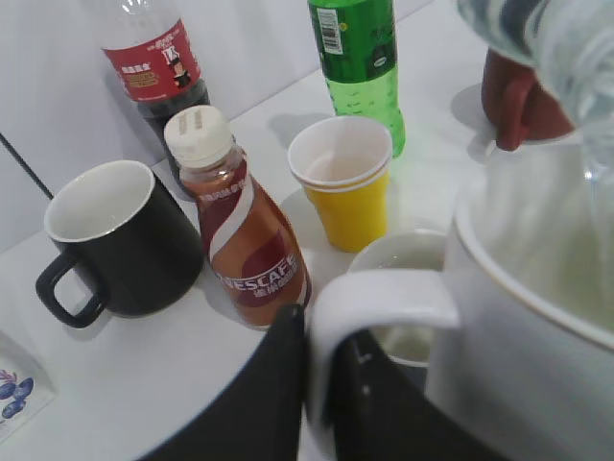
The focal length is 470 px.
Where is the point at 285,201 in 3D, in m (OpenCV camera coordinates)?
(-0.020, -0.012, 0.421)

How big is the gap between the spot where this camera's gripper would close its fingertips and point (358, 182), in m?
0.192

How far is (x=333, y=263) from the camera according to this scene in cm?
36.1

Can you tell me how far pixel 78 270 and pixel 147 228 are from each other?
5.8 cm

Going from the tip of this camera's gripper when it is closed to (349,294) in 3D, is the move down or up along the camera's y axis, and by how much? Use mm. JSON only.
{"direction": "up", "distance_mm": 19}

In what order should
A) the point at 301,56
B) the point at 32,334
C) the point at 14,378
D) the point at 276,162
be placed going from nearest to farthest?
1. the point at 14,378
2. the point at 32,334
3. the point at 276,162
4. the point at 301,56

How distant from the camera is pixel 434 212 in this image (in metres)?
0.375

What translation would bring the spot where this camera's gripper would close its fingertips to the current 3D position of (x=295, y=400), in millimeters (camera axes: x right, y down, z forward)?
(-5, -3, -39)

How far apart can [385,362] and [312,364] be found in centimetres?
1.7

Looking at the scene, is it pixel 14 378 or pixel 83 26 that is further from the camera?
pixel 83 26

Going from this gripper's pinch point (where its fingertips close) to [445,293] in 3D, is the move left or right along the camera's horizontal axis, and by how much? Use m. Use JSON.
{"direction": "right", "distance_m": 0.024}

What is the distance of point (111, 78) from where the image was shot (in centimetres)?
43.7

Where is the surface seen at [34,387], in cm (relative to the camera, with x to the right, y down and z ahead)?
(-18.1, 11.5, 31.6)

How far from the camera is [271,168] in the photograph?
45.8 cm

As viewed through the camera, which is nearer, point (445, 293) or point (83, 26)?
point (445, 293)

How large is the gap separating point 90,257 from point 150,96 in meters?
0.129

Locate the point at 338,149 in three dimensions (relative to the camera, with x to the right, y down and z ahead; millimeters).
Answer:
(23, -49, 356)

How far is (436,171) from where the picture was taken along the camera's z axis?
1.337 ft

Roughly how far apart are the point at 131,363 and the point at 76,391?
0.040m

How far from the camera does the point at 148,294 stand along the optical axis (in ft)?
1.145

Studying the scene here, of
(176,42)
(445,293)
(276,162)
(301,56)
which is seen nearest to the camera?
(445,293)

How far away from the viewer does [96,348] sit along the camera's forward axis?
35.2cm

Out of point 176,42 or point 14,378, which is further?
point 176,42

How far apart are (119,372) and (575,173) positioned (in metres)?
0.316

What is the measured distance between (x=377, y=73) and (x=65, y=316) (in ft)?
0.922

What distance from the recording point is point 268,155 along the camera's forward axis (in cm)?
47.4

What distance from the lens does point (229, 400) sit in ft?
0.252
